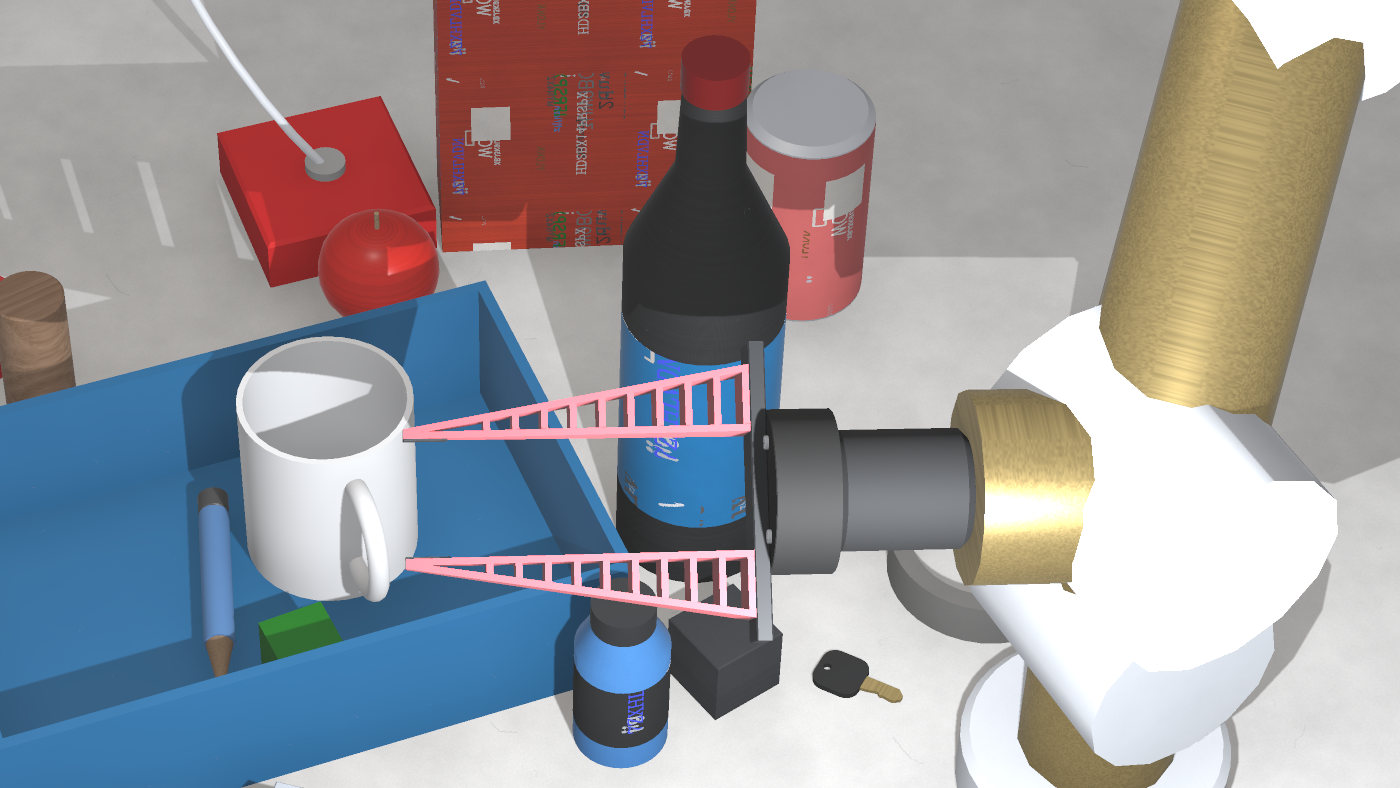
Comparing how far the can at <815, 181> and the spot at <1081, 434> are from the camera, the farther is the can at <815, 181>.
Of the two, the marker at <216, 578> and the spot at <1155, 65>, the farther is the spot at <1155, 65>.
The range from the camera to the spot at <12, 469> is 1.78 m.
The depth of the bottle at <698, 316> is 1.66 m.
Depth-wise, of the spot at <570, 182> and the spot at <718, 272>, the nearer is the spot at <718, 272>.
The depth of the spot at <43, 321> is 1.78 m.
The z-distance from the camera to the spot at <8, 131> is 1.99 m.
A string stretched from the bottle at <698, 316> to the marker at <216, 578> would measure 0.28 m.
